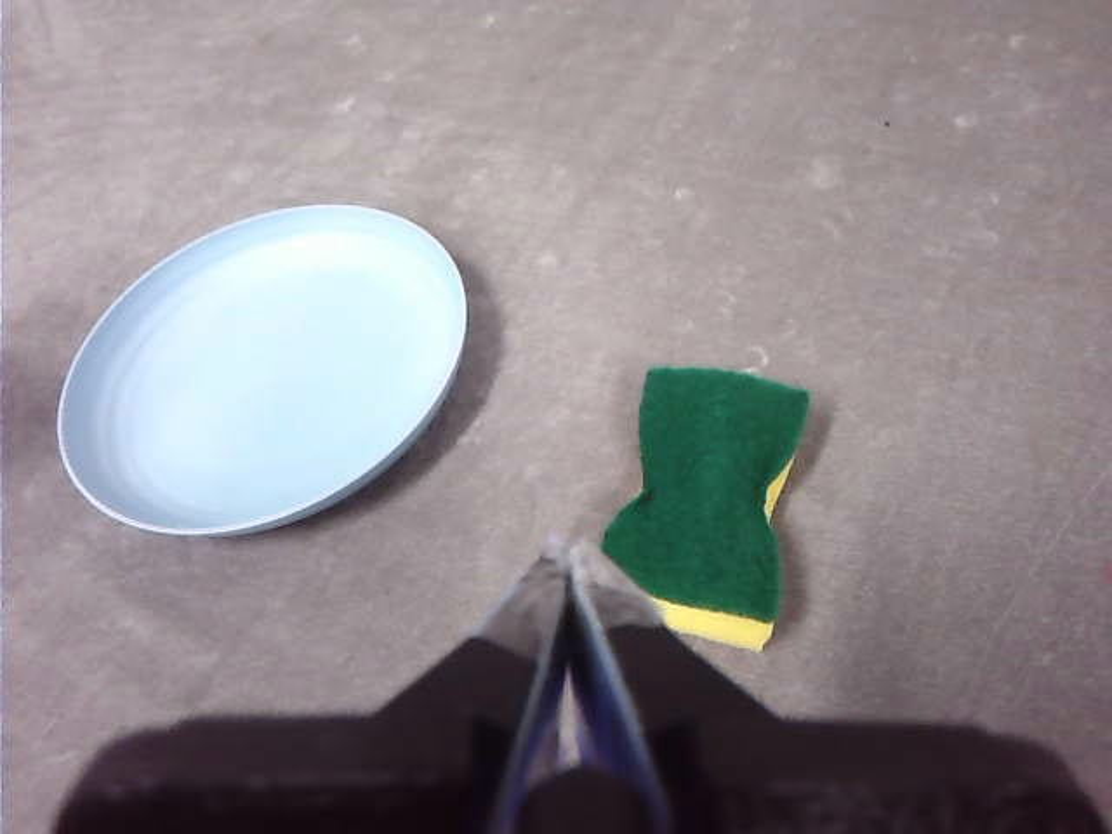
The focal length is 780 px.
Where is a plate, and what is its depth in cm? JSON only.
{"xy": [268, 369], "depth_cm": 39.8}
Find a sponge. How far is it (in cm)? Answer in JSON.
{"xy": [692, 539], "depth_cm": 28.2}
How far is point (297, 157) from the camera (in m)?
0.51
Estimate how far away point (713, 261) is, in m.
0.41
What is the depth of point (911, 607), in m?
0.29
